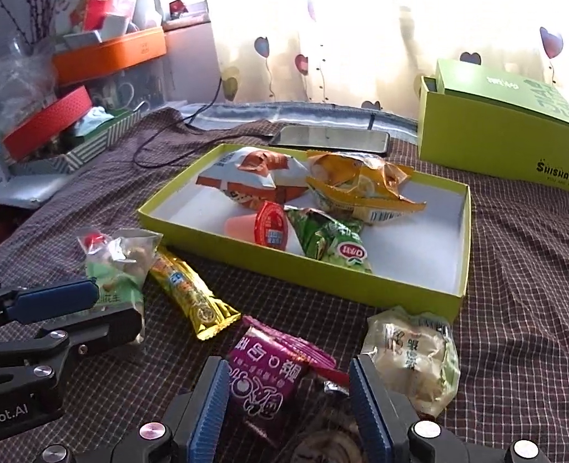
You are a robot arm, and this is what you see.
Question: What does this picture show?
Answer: Several snack packets lie in and around a shallow green-edged box on a dark cloth, with a robot gripper in the foreground and a phone and other boxes behind.

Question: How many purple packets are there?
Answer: One

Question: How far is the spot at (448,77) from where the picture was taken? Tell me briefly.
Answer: 0.373 m, roughly.

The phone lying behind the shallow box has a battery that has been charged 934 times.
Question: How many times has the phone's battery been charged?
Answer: The phone's battery has been charged 934 times.

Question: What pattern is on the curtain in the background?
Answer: Balloon-like hearts on strings

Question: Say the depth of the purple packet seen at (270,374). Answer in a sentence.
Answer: I'd estimate 0.164 m.

